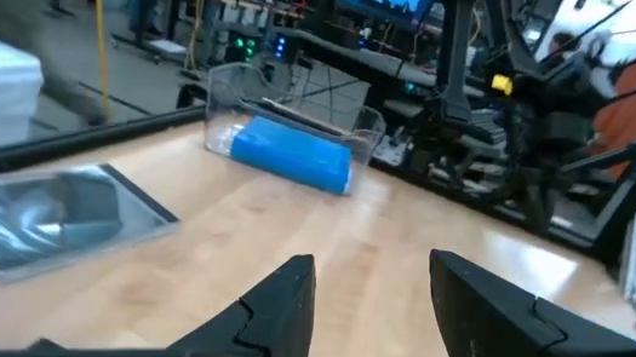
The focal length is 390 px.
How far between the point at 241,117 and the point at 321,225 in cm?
22.0

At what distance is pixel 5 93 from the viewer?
1227mm

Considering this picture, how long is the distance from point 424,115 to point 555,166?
262 mm

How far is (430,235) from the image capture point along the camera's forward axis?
0.541m

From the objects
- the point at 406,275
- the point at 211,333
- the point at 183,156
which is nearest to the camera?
the point at 211,333

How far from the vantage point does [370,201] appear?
1.924 feet

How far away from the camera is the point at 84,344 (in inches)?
9.18

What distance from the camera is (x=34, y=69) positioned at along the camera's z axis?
1.270 metres

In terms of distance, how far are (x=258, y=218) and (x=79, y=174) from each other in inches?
7.13

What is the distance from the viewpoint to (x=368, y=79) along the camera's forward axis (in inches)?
45.40

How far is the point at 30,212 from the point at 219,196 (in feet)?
0.592

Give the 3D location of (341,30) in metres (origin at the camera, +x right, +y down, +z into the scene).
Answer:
(0.072, -0.456, 1.227)

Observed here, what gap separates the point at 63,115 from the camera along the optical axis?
2.376 metres

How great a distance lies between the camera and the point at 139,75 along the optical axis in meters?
3.558

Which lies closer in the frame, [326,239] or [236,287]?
[236,287]

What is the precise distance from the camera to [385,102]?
1.102m

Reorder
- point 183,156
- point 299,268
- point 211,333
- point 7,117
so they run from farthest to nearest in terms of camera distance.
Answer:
point 7,117, point 183,156, point 299,268, point 211,333

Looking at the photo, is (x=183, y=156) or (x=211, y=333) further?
(x=183, y=156)

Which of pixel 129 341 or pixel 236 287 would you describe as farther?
pixel 236 287

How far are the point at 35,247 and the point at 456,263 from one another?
0.310 m

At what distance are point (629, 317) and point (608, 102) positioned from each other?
0.294m

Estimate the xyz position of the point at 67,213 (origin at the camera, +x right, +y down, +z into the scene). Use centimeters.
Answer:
(-21.0, 3.0, 33.5)

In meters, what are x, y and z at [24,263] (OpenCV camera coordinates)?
(-0.202, 0.059, 0.274)
